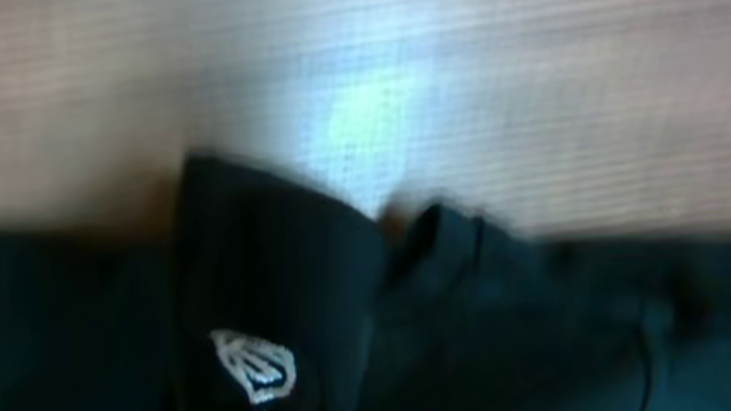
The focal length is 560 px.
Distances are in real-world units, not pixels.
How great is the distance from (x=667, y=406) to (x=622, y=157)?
0.343ft

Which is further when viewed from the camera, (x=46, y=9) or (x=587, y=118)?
(x=587, y=118)

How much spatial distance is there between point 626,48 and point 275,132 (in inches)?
5.85

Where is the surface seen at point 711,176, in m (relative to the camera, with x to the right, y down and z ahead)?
(0.148, -0.012, 0.258)

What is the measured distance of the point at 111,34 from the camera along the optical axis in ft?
0.68

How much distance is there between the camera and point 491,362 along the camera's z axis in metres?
0.24

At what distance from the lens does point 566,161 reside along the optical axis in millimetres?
245

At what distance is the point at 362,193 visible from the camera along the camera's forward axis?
23.0 centimetres

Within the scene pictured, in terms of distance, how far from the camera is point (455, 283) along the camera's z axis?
0.24 metres

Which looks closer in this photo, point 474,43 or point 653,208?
point 474,43

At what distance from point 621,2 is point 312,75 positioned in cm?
12.9

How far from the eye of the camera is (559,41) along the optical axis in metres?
0.24

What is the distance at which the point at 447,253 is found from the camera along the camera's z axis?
0.23 m

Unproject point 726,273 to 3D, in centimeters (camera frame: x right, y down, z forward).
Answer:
(15.4, 3.0, 25.5)

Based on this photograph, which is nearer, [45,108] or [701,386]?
[45,108]

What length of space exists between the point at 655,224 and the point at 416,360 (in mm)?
120

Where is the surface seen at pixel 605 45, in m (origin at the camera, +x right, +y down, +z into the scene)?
(0.097, -0.065, 0.243)

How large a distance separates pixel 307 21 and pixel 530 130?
0.10 m

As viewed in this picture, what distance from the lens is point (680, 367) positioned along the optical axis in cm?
23.9

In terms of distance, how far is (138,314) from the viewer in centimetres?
20.7

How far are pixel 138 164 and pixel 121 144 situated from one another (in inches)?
0.40
